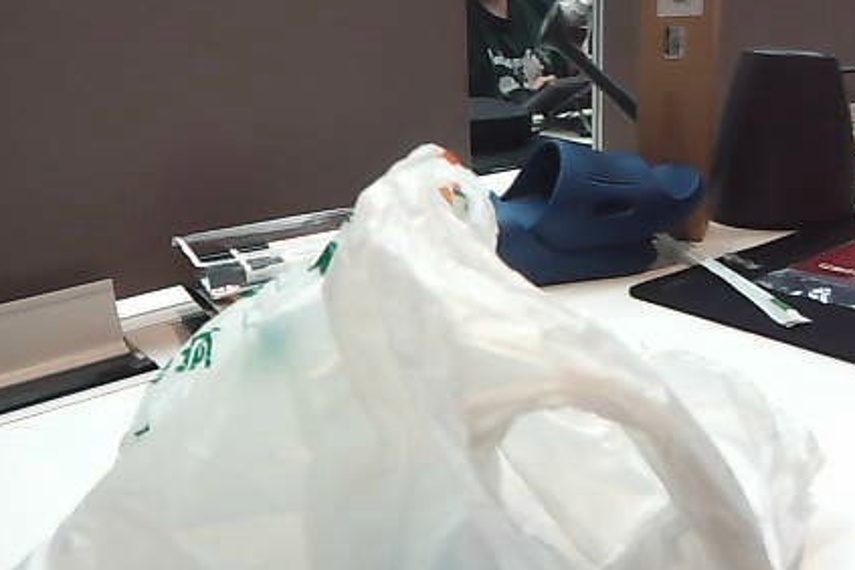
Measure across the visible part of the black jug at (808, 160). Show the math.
Physical size ~ 16.9 cm
Edge pixels: (796, 227), (828, 56)
Size in pixels = sqrt((828 - 796)**2 + (227 - 56)**2) = 174 px
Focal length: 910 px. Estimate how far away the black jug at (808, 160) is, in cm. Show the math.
Distance from the camera = focal length * physical size / size in pixels = 910 * 16.9 / 174 = 88.4 cm
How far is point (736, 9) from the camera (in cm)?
110.3
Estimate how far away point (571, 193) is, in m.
0.81
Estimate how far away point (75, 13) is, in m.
0.75
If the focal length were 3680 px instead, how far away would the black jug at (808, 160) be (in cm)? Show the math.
Distance from the camera = focal length * physical size / size in pixels = 3680 * 16.9 / 174 = 357.4 cm
